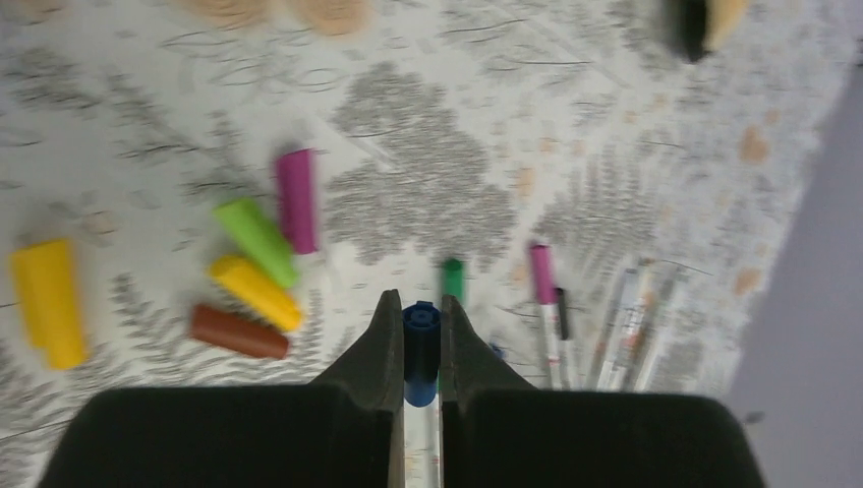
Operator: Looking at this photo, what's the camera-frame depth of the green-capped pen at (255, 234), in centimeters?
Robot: approx. 16cm
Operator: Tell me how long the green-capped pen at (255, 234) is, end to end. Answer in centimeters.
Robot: approx. 4cm
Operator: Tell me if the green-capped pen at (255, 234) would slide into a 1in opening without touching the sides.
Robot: yes
